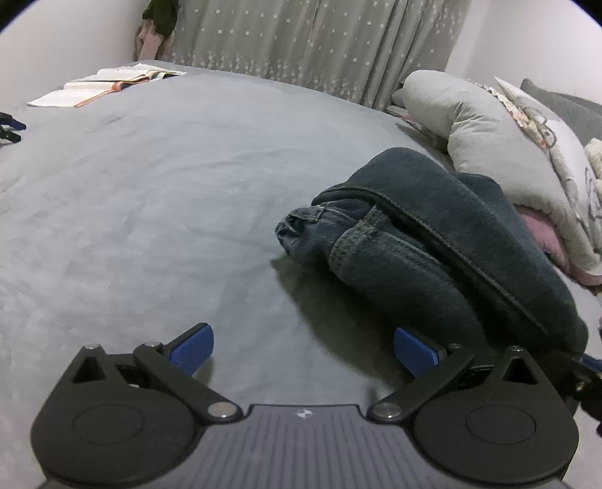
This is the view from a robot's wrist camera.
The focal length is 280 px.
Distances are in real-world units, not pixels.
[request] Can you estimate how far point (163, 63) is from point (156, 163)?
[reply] 128.2 centimetres
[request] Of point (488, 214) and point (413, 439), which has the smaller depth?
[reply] Point (413, 439)
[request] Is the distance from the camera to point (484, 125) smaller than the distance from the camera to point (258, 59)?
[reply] Yep
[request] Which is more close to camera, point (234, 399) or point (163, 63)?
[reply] Point (234, 399)
